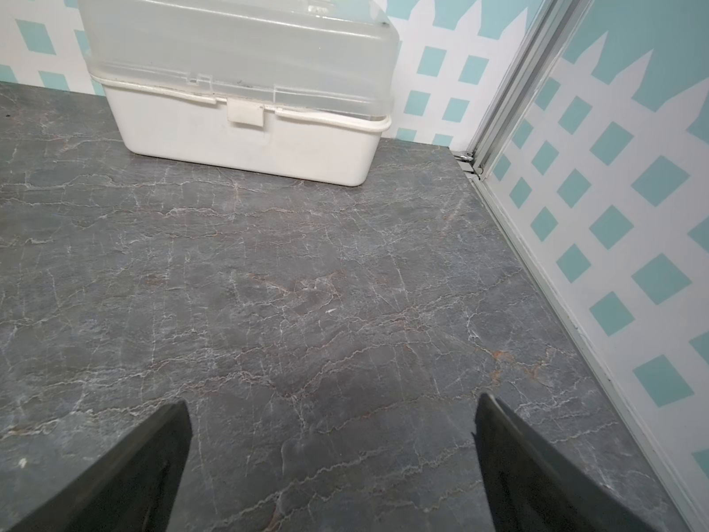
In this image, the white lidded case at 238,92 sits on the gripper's left.
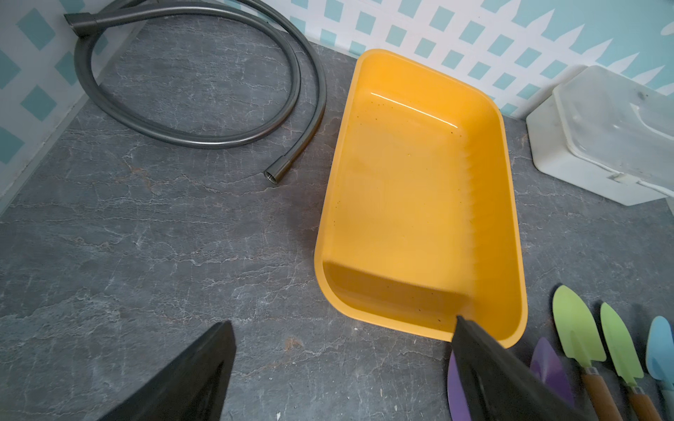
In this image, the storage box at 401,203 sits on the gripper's right.
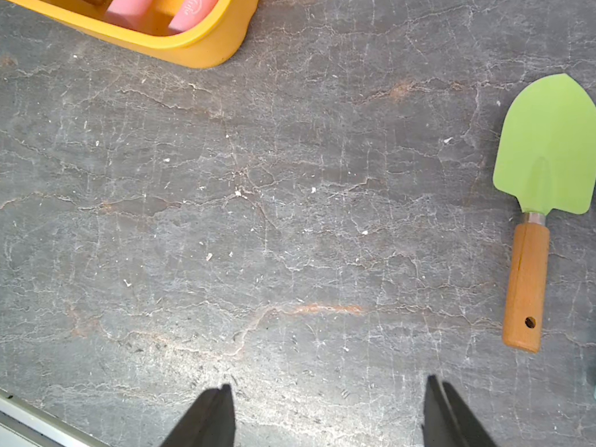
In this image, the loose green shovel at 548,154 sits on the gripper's right.
